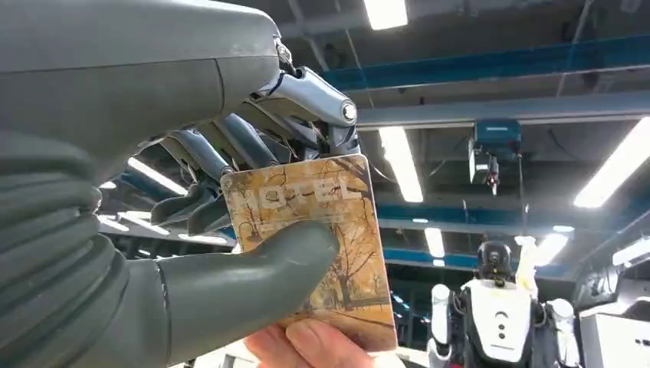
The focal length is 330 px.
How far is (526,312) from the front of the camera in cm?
133.9

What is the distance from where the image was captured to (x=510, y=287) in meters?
1.411

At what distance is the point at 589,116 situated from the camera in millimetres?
1685

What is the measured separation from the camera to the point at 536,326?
1360 millimetres

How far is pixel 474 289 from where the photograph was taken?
1.435 meters

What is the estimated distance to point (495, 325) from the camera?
1339mm

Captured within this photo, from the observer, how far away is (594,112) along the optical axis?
167.1 cm
